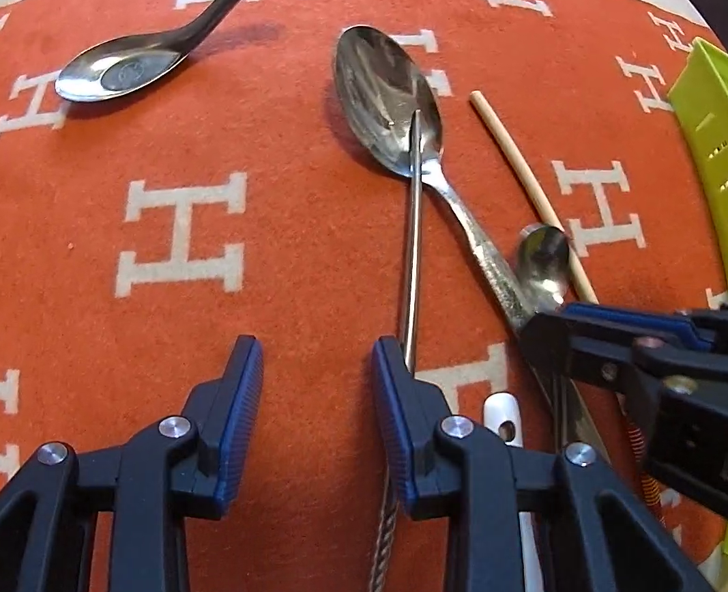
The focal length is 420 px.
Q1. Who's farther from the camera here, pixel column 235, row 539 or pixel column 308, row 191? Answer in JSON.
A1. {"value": "pixel column 308, row 191"}

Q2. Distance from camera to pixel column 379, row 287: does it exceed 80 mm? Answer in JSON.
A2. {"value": true}

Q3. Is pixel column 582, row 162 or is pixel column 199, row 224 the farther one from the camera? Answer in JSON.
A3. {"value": "pixel column 582, row 162"}

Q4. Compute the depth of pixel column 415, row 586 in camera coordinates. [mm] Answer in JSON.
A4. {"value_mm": 118}

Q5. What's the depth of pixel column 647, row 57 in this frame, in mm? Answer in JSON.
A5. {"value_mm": 205}

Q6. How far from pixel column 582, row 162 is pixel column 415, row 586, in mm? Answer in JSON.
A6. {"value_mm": 184}

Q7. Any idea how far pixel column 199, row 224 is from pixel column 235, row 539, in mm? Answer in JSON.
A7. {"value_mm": 108}

